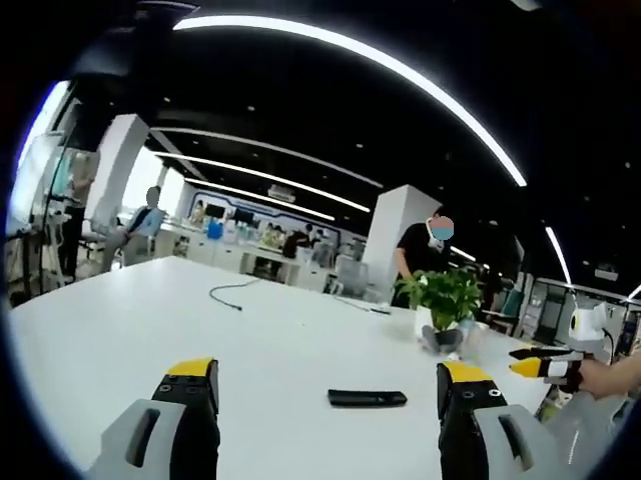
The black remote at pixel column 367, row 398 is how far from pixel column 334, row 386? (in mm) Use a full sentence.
The vector from pixel column 334, row 386 to the black remote at pixel column 367, row 398 has a length of 68 mm.
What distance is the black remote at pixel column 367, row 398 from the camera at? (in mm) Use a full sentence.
The black remote at pixel column 367, row 398 has a depth from the camera of 301 mm.
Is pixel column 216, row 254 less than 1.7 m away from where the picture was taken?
no
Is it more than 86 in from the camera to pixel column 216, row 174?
yes
